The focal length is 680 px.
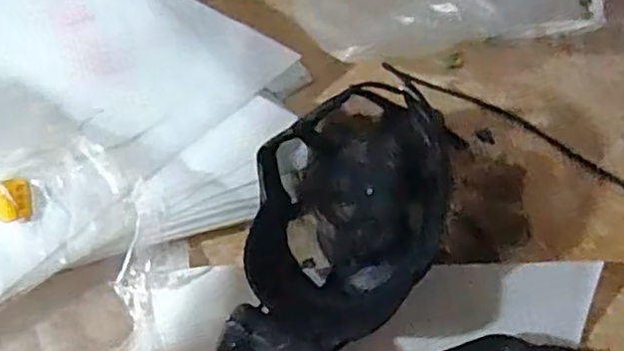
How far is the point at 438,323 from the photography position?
60.2 cm

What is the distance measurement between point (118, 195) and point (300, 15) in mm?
301

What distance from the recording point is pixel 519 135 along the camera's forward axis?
717 mm

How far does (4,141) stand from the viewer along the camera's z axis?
63.2cm

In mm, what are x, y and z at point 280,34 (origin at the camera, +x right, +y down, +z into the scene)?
(-33, -153, 766)

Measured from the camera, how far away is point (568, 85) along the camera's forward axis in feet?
2.46

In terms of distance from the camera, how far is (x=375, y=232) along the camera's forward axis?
0.62 metres

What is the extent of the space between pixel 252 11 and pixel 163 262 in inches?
12.54

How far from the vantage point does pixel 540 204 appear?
26.25 inches

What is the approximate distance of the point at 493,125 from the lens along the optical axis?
71.9cm

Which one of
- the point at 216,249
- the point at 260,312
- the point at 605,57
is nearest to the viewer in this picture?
the point at 260,312

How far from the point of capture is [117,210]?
2.003 ft

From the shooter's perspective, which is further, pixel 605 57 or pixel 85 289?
pixel 605 57

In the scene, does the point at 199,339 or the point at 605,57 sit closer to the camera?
the point at 199,339

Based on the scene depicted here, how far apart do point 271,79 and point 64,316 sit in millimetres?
305

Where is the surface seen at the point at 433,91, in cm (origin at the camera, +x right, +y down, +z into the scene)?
(12.9, -8.6, 72.1)

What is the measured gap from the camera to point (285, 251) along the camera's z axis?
61.6 cm

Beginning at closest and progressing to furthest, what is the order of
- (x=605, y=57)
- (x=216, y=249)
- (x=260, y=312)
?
1. (x=260, y=312)
2. (x=216, y=249)
3. (x=605, y=57)

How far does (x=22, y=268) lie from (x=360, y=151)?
0.32 m

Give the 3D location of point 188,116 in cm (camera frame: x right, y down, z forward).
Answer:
(-11.9, -5.5, 67.3)

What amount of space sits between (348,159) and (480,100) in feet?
0.64

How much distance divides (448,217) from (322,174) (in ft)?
0.40

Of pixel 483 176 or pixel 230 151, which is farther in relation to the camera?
pixel 230 151
